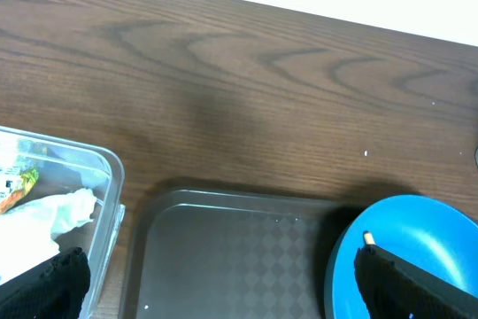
1. What's the left-right separation from the fingertips to the plate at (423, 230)? I need it in cm. Use signs: + is left.
-22.1
2. To grab the white tissue at (18, 245), do I steer left or right?
left
3. distance from camera to the plate? I need it in cm.
30.9
